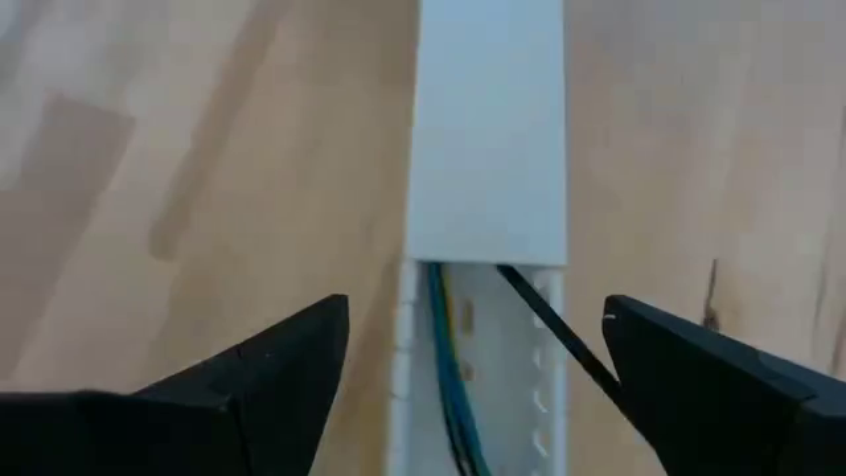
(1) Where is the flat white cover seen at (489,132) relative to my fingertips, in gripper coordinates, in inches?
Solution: right: 0.4, up: 1.6, forward: 1.9
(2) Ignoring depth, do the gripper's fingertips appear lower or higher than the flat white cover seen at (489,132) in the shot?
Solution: lower
